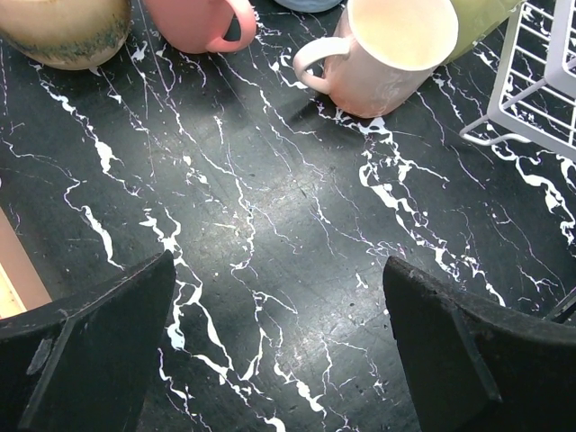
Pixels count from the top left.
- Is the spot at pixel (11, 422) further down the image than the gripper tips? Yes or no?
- yes
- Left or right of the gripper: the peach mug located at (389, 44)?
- right
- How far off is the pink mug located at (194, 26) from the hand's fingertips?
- about 22 centimetres
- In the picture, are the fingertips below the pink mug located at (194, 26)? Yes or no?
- yes
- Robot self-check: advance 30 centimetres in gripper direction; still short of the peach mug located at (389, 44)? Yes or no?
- no
